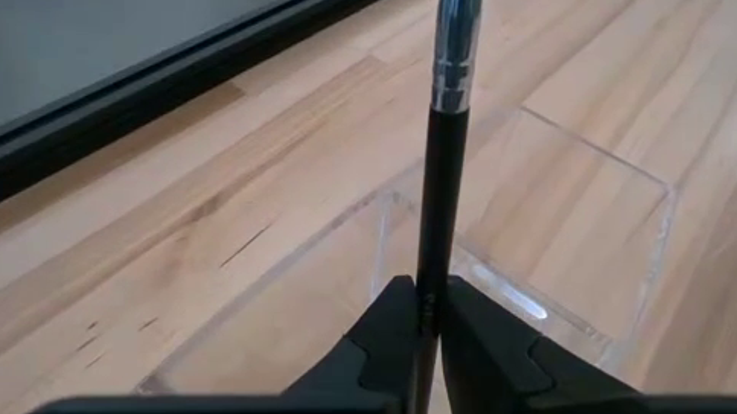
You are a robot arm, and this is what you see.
**Can you tell how far the spot at pixel (475, 216) is from the camera? In mm, please. Use a full sentence.**
The depth of the spot at pixel (475, 216) is 224 mm.

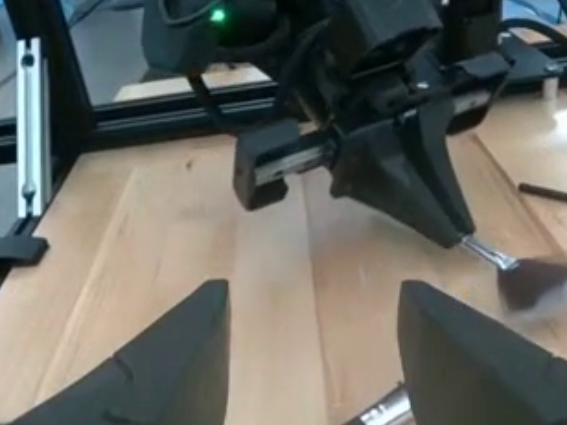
**Can you tell how far the spot at pixel (308, 405) is from the camera? In mm, please. Use a full sentence.**
The depth of the spot at pixel (308, 405) is 262 mm.

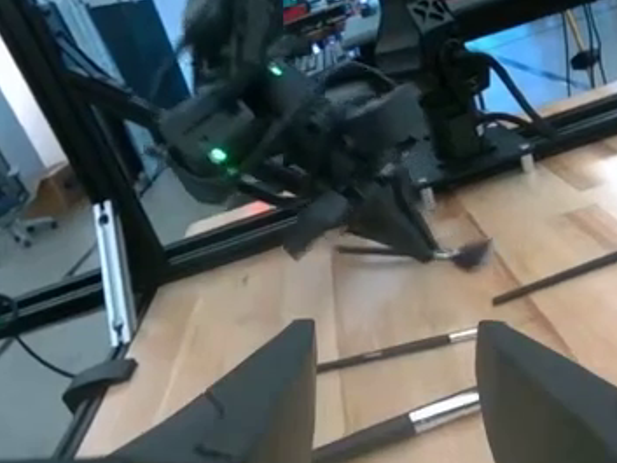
**Can you tell how far the spot at pixel (88, 240) is from the camera? In mm, please. Use a full sentence.**
The depth of the spot at pixel (88, 240) is 4118 mm.

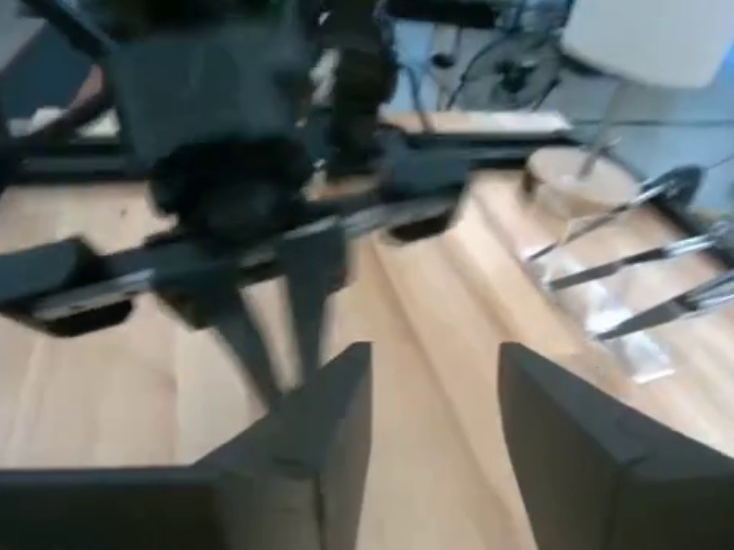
**Can you tell how far the spot at pixel (276, 423) is from the camera? In mm, please. Use a full sentence.**
The depth of the spot at pixel (276, 423) is 68 mm.

